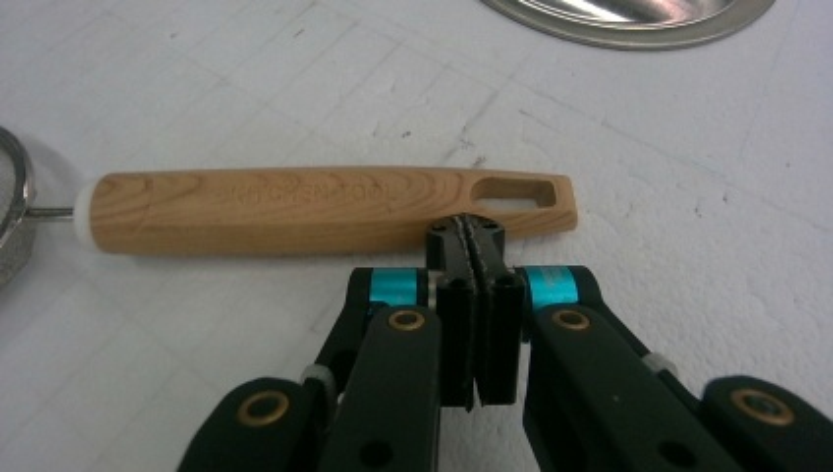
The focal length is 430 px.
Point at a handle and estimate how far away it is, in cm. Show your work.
Position in the image: (295, 209)
Edge pixels: (75, 216), (574, 206)
Size in pixels = √((574 - 75)² + (216 - 206)²) = 499 px
True size ≈ 12.0 cm
Depth = focal length · true size / size in pixels = 430 · 12.0 / 499 = 10.3 cm
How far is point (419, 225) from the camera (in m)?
0.10
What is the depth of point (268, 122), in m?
0.13
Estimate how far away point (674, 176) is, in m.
0.12
